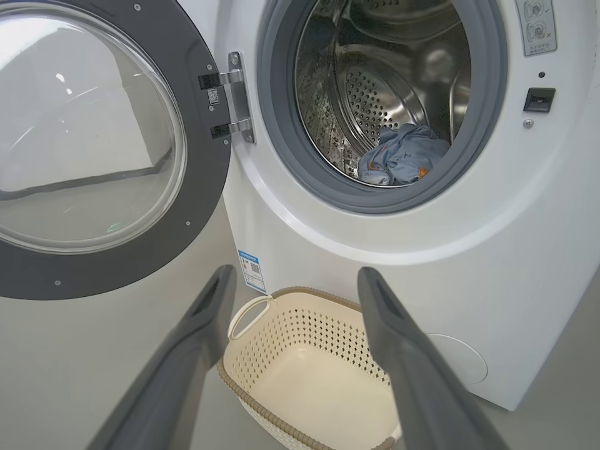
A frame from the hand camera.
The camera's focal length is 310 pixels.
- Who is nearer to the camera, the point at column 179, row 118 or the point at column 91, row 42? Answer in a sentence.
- Of the point at column 179, row 118 and the point at column 91, row 42, the one in front from the camera's view is the point at column 91, row 42.
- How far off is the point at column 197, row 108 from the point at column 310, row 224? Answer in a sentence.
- The point at column 310, row 224 and the point at column 197, row 108 are 25.3 cm apart.
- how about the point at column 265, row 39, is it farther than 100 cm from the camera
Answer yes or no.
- no
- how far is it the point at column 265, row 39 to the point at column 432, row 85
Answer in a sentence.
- The straight-line distance between the point at column 265, row 39 and the point at column 432, row 85 is 38.0 cm.
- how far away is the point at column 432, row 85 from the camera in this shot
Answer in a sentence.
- The point at column 432, row 85 has a depth from the camera of 62.4 cm.
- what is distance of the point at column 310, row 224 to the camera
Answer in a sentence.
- The point at column 310, row 224 sits 52.9 cm from the camera.
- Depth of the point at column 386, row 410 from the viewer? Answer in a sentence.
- The distance from the camera to the point at column 386, row 410 is 48.0 cm.
